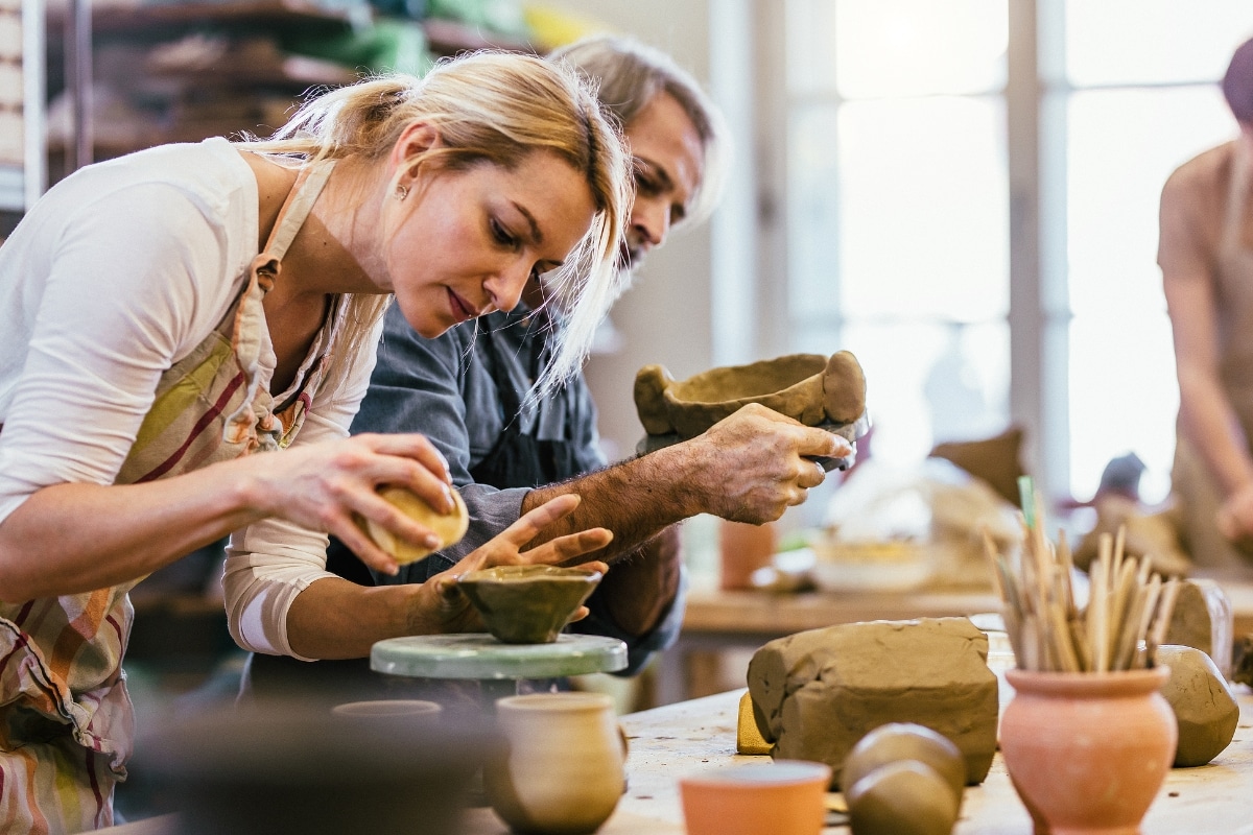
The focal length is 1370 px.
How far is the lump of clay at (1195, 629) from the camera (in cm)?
205.3
